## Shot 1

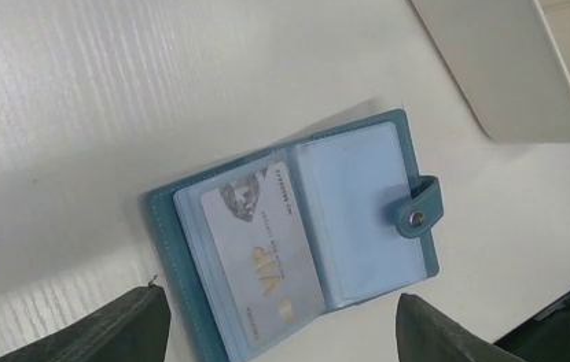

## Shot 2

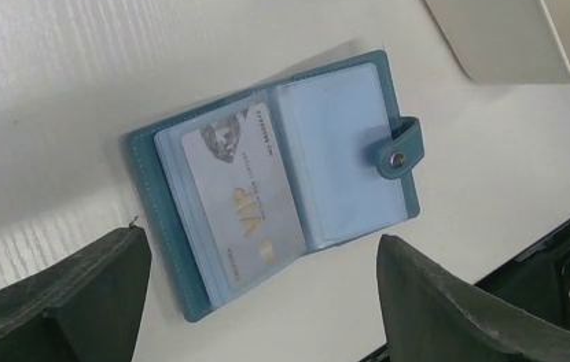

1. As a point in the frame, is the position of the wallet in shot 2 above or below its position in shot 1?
above
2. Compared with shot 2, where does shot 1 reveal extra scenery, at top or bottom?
top
